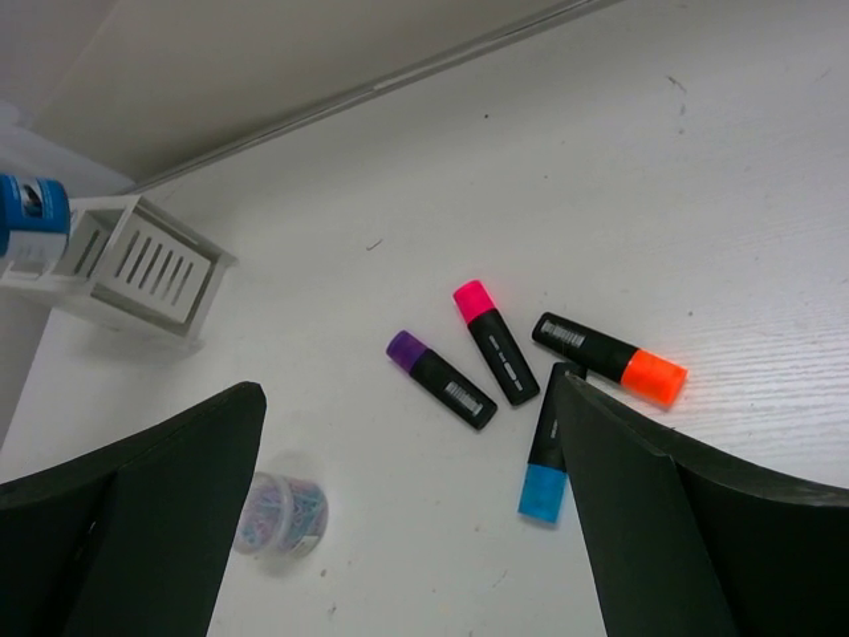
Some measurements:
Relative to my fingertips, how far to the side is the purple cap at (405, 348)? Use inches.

Estimate: 0.5 in to the left.

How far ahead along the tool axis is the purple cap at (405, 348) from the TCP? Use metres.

0.174 m along the approach axis.

